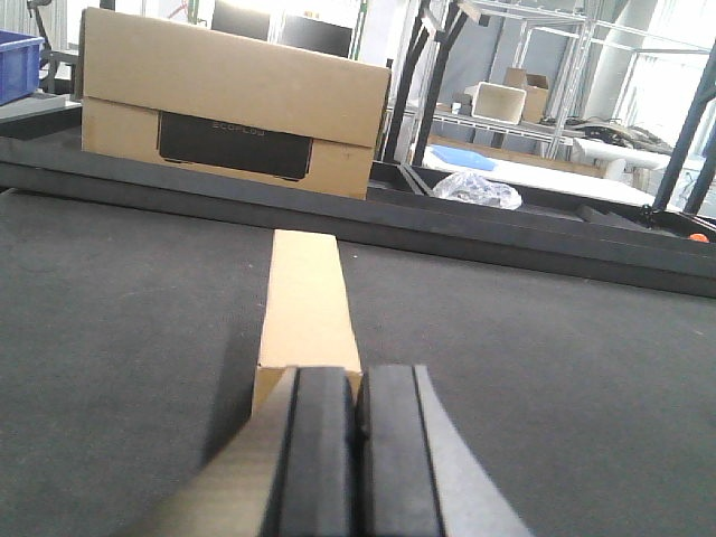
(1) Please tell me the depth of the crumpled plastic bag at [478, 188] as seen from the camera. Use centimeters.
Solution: 179 cm
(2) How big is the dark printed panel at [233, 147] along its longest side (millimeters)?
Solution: 249 mm
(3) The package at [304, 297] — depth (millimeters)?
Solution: 362 mm
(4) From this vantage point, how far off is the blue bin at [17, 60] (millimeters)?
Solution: 1572 mm
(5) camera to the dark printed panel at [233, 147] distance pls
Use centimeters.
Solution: 92 cm
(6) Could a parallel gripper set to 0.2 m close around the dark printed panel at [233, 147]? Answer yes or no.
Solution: yes
